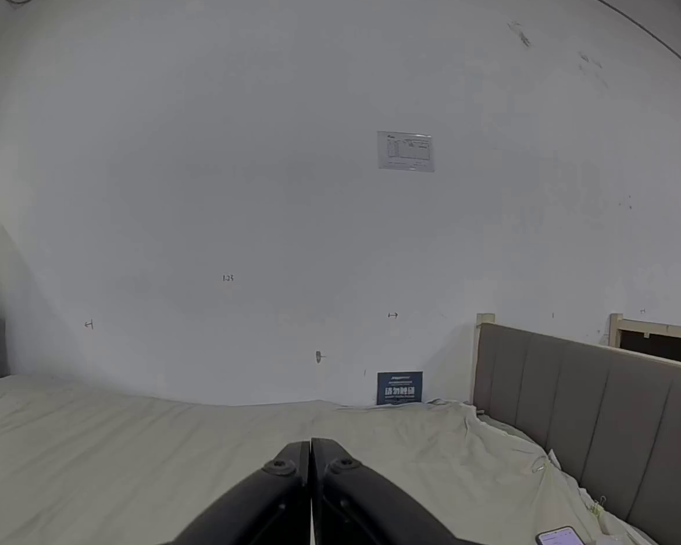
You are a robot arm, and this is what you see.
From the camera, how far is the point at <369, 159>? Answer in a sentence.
The point at <369, 159> lies at roughly 122.7 centimetres from the camera.
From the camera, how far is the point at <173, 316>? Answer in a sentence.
The point at <173, 316> lies at roughly 114.3 centimetres from the camera.
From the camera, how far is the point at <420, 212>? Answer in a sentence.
The point at <420, 212> lies at roughly 123.1 centimetres from the camera.
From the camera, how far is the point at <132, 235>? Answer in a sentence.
The point at <132, 235> lies at roughly 114.7 centimetres from the camera.
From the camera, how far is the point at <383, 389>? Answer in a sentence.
The point at <383, 389> lies at roughly 118.6 centimetres from the camera.
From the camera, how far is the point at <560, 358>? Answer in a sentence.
The point at <560, 358> lies at roughly 65.0 centimetres from the camera.
